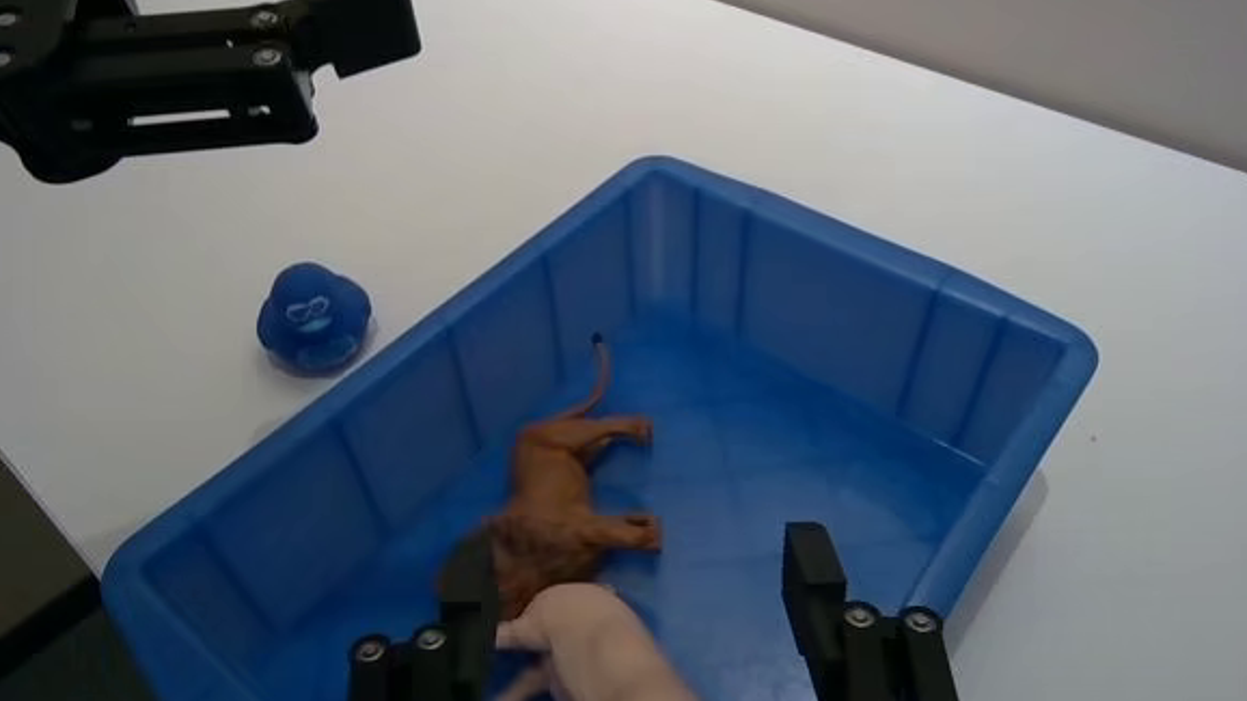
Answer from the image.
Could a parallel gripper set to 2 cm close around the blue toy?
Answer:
No.
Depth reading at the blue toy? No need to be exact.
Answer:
33 cm.
